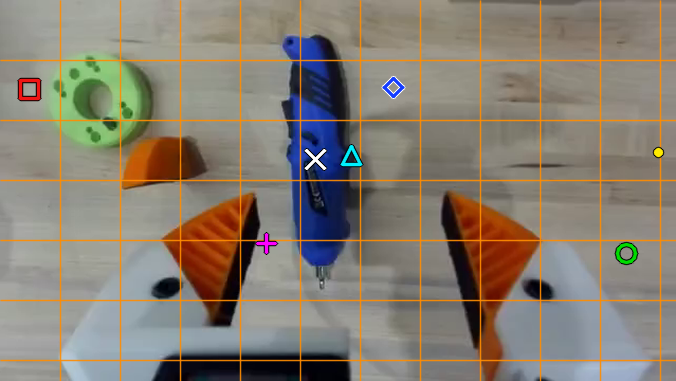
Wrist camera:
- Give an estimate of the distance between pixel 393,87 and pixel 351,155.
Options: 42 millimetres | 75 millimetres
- 75 millimetres
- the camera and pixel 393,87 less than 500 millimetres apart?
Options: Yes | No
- Yes
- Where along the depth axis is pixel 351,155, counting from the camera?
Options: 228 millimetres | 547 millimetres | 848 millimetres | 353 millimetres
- 353 millimetres
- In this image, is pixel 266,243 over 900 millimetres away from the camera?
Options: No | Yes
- No
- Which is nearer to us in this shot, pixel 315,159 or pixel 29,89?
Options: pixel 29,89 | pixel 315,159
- pixel 315,159
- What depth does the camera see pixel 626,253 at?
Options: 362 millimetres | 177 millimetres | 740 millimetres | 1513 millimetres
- 362 millimetres
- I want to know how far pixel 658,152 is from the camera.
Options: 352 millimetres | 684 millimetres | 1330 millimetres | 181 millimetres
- 352 millimetres
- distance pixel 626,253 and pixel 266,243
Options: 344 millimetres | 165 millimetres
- 344 millimetres
